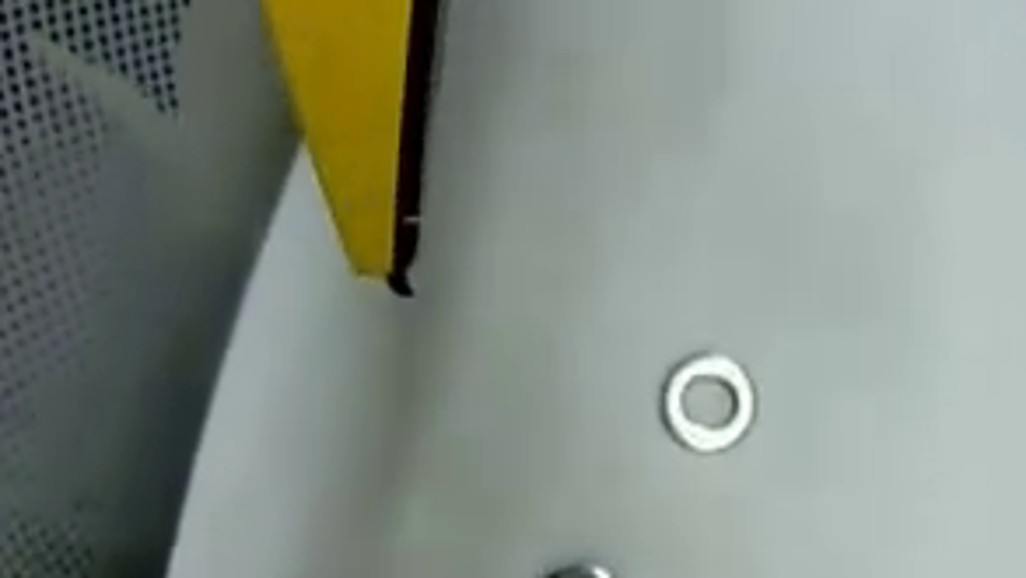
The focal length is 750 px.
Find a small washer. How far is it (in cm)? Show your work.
Position in the image: (705, 373)
Opposite edges: (709, 355), (709, 453)
Apparent size = 453 - 355 = 98 px
Physical size ≈ 2.0 cm
Depth = focal length * physical size / apparent size = 750 * 2.0 / 98 = 15.3 cm
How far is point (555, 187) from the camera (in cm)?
16.2
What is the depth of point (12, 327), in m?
0.150
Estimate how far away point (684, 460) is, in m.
0.145
